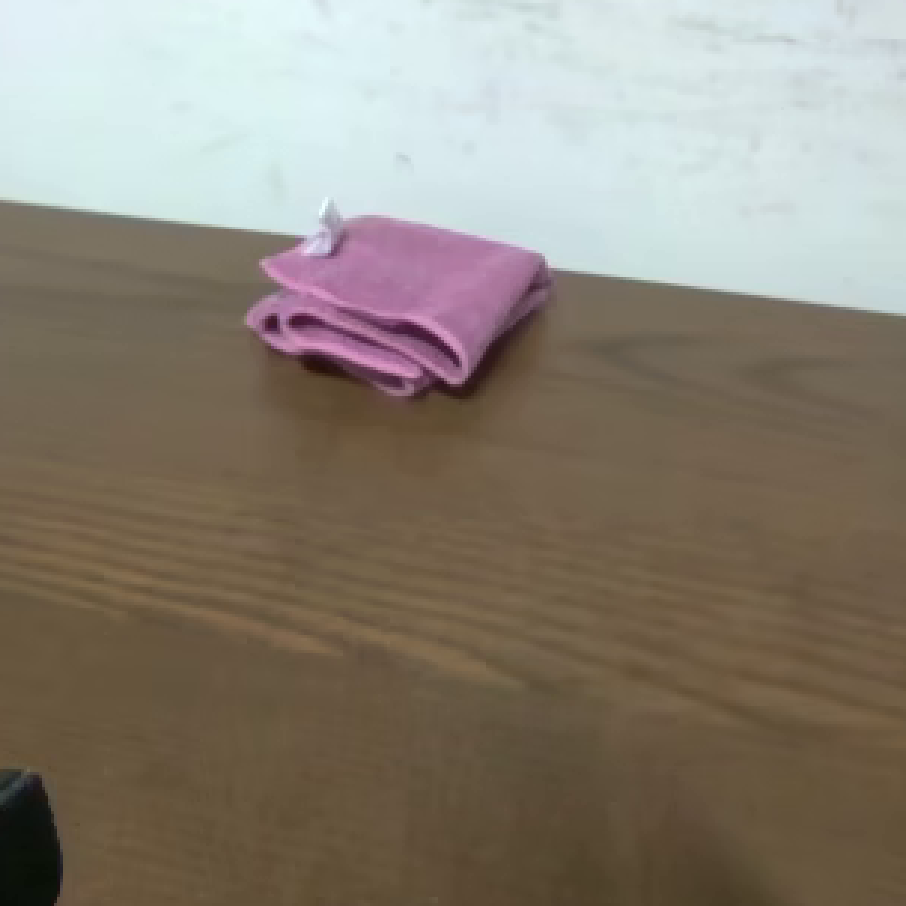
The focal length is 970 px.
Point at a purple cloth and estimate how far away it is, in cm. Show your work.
Position in the image: (397, 305)
Edges: (270, 275), (502, 333)
Size in the image = √((502 − 270)² + (333 − 275)²) = 239 px
True size ≈ 11.7 cm
Depth = focal length × true size / size in the image = 970 × 11.7 / 239 = 47.5 cm
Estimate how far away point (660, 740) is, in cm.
30.8
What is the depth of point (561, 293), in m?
0.589
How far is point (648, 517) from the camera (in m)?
0.405
